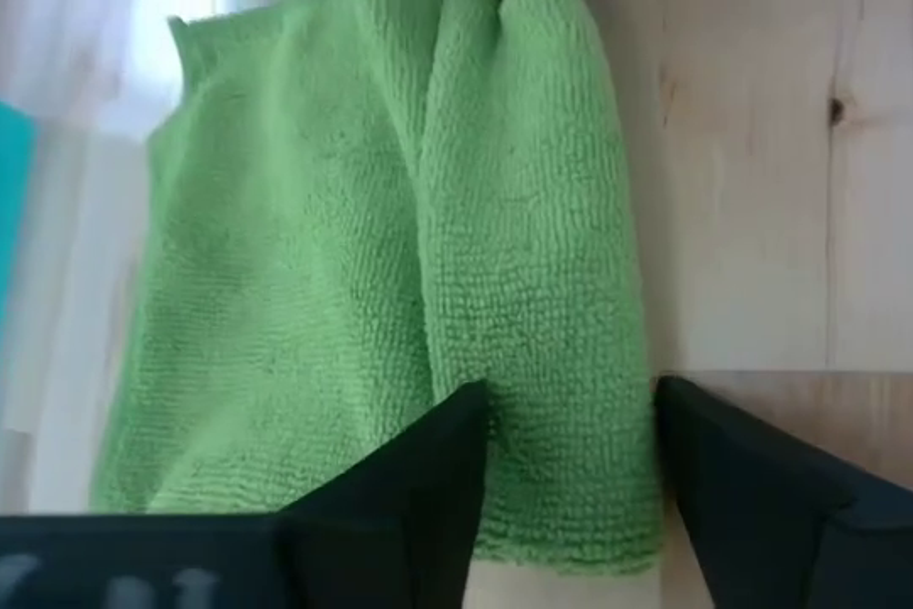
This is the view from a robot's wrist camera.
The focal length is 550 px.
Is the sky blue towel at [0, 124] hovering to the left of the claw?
Yes.

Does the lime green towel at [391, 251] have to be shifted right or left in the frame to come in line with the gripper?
right

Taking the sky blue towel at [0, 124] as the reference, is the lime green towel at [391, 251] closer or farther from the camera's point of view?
closer

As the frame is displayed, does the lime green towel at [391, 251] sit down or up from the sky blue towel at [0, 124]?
down

